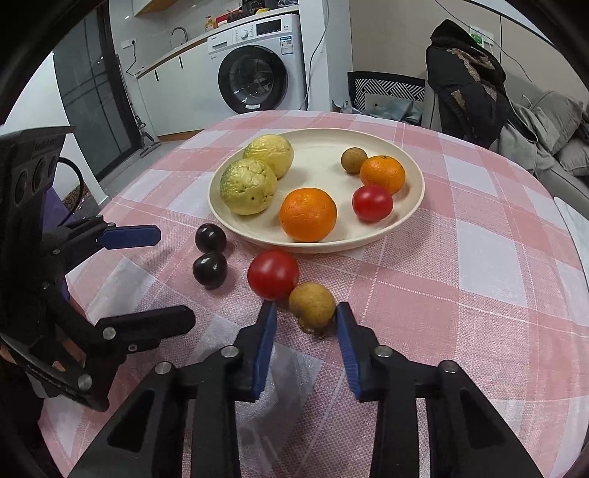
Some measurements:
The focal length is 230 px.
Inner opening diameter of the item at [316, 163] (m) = 0.19
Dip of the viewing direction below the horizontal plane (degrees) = 47
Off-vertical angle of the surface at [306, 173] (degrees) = 88
